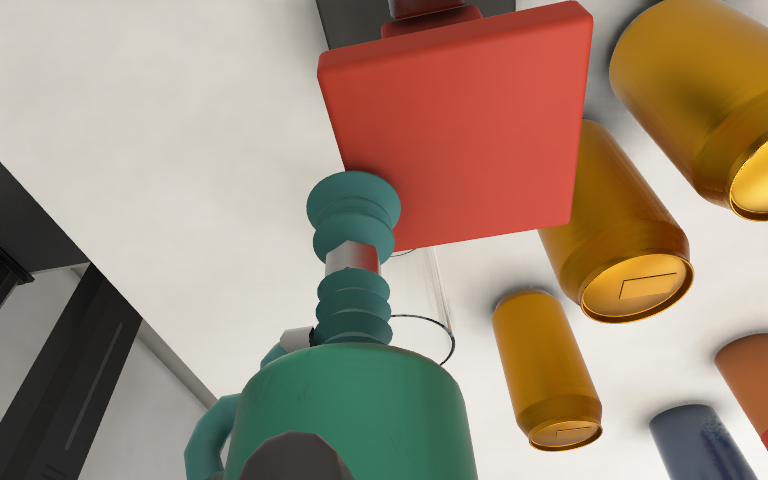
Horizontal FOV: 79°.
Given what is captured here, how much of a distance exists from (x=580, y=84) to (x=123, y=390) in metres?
1.75

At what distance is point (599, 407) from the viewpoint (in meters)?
0.33

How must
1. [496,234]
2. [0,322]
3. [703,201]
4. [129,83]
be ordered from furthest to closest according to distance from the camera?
[0,322] > [703,201] > [129,83] > [496,234]

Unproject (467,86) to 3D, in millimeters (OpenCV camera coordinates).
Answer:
(19, -35, 105)

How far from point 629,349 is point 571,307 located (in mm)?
108

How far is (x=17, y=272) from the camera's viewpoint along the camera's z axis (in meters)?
1.01

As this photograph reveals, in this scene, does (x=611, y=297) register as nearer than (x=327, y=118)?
Yes

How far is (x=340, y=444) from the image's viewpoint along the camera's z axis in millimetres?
60

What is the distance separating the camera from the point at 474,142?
0.380ft

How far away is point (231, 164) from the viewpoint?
303 mm

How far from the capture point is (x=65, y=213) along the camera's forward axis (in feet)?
1.07

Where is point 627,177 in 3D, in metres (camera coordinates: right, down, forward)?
(0.122, -0.031, 0.236)

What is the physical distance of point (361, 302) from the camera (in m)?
0.09

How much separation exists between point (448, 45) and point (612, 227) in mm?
150

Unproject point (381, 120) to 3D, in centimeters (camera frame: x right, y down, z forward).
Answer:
(-0.1, -2.8, 11.0)

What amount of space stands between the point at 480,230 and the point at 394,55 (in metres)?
0.06

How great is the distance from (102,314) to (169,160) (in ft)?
1.93

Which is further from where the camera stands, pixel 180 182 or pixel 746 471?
pixel 746 471

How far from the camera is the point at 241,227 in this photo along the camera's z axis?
0.34 metres

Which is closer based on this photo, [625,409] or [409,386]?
[409,386]

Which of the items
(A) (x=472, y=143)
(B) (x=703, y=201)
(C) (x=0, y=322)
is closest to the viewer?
(A) (x=472, y=143)

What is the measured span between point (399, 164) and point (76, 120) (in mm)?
249

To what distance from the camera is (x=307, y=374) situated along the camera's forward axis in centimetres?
6.8
